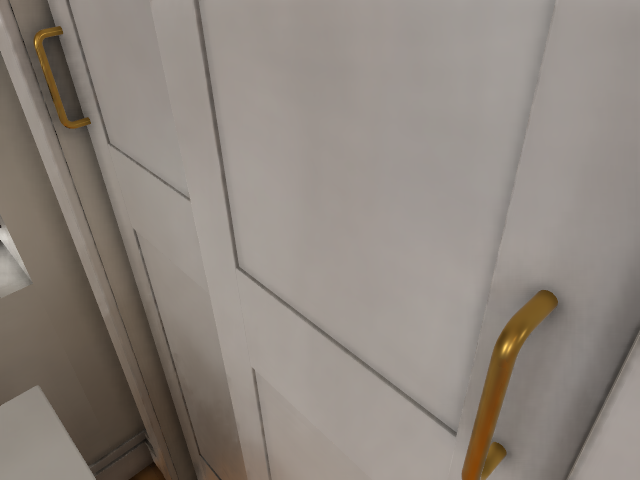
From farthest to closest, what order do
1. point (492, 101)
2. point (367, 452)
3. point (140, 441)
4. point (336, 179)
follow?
point (140, 441)
point (367, 452)
point (336, 179)
point (492, 101)

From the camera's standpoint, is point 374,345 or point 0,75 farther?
point 0,75

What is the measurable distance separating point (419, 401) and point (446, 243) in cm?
13.6

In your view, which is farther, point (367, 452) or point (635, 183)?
point (367, 452)

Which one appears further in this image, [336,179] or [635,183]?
[336,179]

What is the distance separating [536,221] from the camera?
0.721 feet

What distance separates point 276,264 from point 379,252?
0.130m

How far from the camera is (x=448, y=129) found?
23.8cm

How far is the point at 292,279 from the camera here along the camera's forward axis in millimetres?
413

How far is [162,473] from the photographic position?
1328mm

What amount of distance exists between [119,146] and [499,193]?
575 mm

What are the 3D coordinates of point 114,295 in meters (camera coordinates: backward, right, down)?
(-0.894, -0.357, 0.096)

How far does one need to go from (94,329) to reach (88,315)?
4.1 cm

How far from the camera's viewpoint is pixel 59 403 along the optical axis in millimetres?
1083

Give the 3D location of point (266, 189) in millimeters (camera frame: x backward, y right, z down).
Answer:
(-383, -40, -38)

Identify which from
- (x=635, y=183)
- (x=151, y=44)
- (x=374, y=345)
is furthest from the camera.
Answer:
(x=151, y=44)

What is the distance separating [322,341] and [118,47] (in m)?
0.384

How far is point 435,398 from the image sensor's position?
33.7 cm

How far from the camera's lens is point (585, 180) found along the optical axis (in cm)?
19.6

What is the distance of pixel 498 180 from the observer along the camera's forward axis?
230 mm

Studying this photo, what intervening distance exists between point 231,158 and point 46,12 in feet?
1.397

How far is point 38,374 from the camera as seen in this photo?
40.09 inches

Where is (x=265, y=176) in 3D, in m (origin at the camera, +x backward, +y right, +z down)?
(-0.376, -0.040, -0.046)
